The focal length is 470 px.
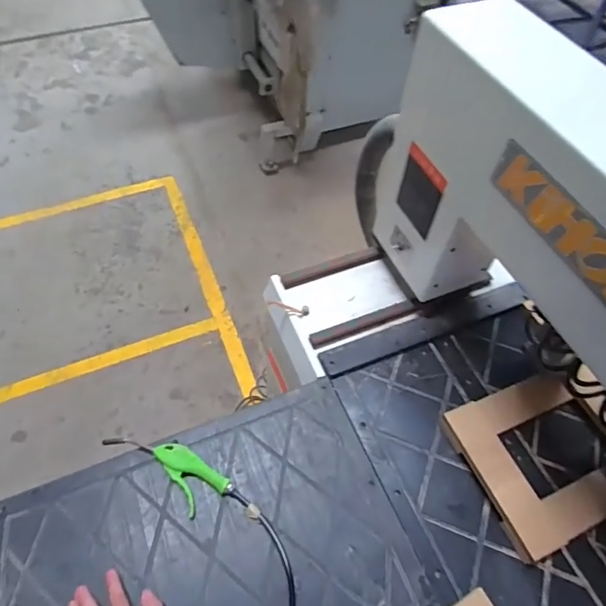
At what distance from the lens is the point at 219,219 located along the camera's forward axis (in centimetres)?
211.3

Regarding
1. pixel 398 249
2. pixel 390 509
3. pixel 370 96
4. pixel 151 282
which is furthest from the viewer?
pixel 370 96

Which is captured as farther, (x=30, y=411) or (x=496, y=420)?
(x=30, y=411)

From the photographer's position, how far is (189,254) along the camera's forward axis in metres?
1.96

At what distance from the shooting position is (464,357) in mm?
887

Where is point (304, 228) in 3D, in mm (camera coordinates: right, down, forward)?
(7, -317, 1998)

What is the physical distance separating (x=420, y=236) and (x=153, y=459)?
1.922 feet

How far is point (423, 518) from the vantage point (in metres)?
0.73

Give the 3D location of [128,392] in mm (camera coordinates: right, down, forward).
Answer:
(-611, 312, 1646)

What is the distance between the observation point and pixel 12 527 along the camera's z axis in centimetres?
70.1

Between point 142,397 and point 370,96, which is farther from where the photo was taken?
point 370,96

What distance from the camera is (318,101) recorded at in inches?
83.93

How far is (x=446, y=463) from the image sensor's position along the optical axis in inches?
30.66

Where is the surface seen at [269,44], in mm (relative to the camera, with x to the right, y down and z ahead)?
(-121, -947, 1726)

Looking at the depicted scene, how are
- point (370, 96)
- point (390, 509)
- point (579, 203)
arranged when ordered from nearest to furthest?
point (579, 203), point (390, 509), point (370, 96)

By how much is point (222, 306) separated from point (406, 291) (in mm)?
1044

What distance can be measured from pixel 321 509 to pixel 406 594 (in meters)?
0.17

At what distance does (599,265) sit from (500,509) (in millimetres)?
408

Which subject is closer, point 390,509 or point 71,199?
point 390,509

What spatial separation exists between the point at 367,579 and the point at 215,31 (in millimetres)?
2226

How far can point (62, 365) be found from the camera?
1.70m

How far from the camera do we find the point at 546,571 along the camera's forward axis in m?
0.70

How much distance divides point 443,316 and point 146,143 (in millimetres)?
1939
